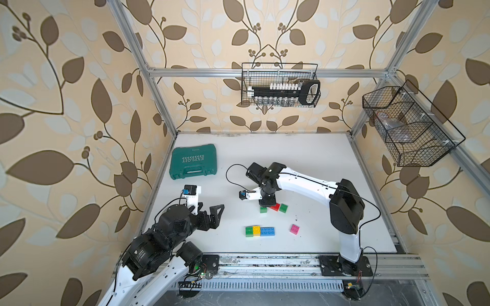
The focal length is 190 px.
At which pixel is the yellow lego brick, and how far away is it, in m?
(256, 229), 0.813 m
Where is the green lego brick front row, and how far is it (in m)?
(249, 230), 0.813 m
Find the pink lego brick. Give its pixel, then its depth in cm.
(294, 229), 83.2 cm
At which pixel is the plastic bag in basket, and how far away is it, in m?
(397, 130), 0.710 m
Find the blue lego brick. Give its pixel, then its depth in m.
(264, 231), 0.827 m
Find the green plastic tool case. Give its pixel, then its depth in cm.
(201, 160), 103.4 cm
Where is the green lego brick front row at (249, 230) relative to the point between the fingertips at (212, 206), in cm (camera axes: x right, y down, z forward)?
13.0, 14.3, 12.9
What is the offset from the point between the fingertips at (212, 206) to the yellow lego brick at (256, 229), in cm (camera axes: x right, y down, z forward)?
16.3, 13.8, 12.8
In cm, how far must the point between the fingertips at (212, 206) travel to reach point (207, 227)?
11.2
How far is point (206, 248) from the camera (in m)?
0.836
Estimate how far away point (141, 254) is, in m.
0.439
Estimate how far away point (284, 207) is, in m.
0.906
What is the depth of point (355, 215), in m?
0.507
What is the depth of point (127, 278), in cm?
43.3
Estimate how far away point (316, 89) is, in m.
0.840
